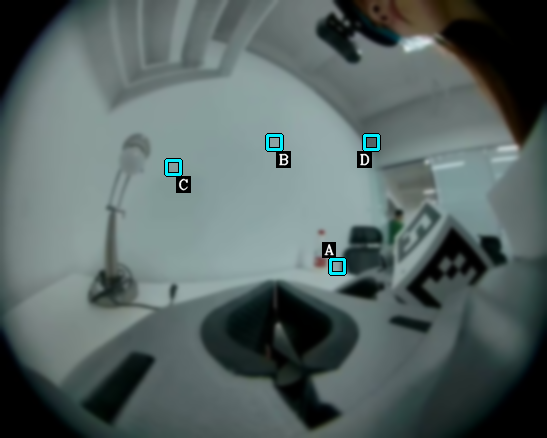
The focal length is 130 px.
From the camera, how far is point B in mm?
Depth: 674 mm.

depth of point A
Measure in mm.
That's 946 mm.

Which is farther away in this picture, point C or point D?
The farther one is point D.

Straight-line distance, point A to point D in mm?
~2692 mm

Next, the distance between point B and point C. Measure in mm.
I get 529 mm.

